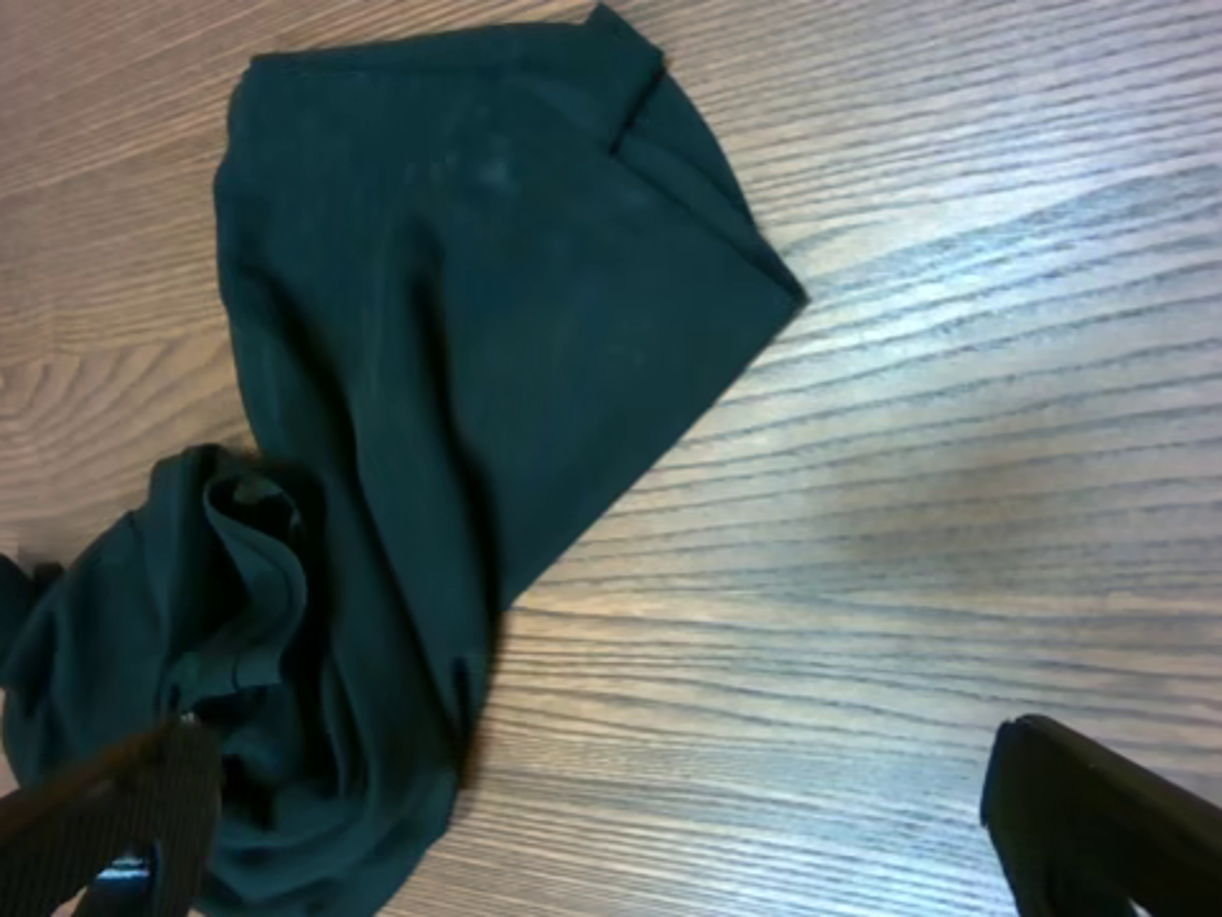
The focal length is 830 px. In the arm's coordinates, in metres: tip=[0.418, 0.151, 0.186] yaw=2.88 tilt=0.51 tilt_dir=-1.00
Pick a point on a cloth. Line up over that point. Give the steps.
Cloth: pixel (510, 284)
Going straight down, the gripper lands at: (829, 512)
Offset right in the picture ≈ -0.114 m
Offset up in the picture ≈ 0.078 m
Picture right, in the arm's axes = (cos(yaw), sin(yaw)) = (cos(2.88), sin(2.88)) = (-0.966, 0.259)
Picture up, in the arm's axes = (-sin(yaw), cos(yaw)) = (-0.259, -0.966)
Move = offset right * picture right + offset up * picture up = -0.114 * (-0.966, 0.259) + 0.078 * (-0.259, -0.966) = (0.090, -0.105) m
Target = tip + move = (0.418, 0.151) + (0.090, -0.105) = (0.508, 0.046) m
Distance to move = sqrt(0.090^2 + (-0.105)^2) = 0.138 m
Lined up before the move (within 0.02 m)? 0.138 >= 0.02, so no
